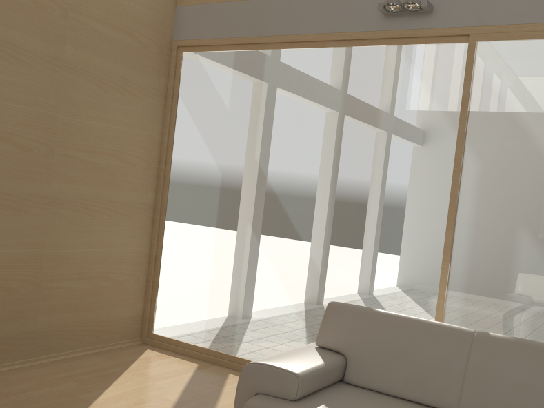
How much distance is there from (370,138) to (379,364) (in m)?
1.76

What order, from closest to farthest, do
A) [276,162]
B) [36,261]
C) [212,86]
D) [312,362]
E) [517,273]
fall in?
[312,362], [517,273], [36,261], [276,162], [212,86]

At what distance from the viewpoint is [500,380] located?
2984 millimetres

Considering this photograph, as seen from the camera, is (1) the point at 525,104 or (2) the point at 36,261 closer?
(1) the point at 525,104

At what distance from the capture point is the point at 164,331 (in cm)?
539

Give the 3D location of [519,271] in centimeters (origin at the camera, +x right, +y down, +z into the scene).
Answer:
(157, 43, 380)

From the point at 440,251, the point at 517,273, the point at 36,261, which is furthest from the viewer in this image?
the point at 36,261

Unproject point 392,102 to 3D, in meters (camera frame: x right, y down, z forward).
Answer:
(0.86, -0.73, 4.35)

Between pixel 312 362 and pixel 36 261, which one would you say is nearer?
pixel 312 362

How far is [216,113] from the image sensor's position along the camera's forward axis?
520 cm

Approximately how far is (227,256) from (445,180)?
1912 mm

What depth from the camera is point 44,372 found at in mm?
4399

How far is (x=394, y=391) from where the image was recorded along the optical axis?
10.6 ft

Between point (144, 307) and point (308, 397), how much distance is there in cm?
274

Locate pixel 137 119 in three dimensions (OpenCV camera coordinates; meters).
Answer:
(-1.13, -0.71, 5.21)

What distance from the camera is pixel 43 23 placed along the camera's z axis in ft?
14.4

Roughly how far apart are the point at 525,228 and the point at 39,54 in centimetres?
349

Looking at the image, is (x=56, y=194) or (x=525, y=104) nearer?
(x=525, y=104)

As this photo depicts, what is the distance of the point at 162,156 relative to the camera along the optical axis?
215 inches

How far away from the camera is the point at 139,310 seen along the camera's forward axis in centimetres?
544

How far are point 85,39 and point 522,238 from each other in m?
3.44

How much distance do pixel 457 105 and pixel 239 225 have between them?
77.2 inches

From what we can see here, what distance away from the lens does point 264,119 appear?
4.94 metres
